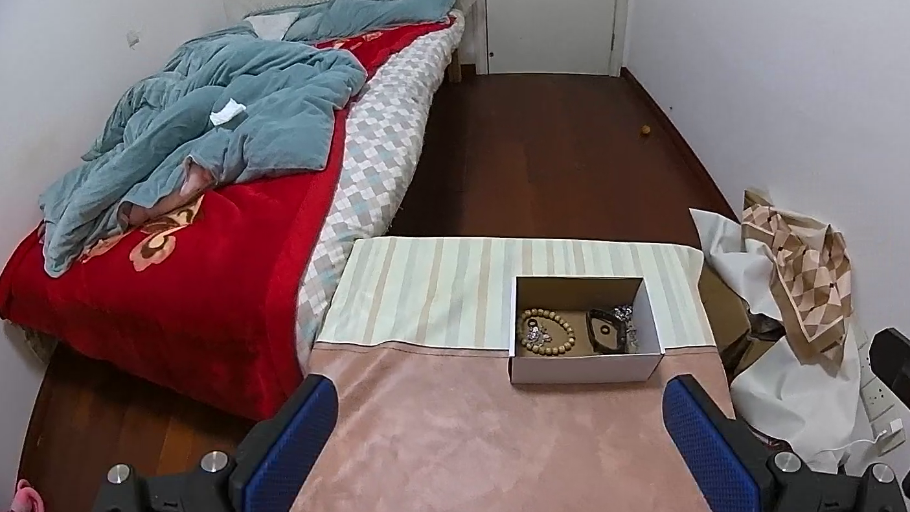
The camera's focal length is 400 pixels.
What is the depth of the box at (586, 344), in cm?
52.3
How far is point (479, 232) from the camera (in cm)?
134.1
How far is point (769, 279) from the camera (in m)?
0.886
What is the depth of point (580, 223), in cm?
137.4
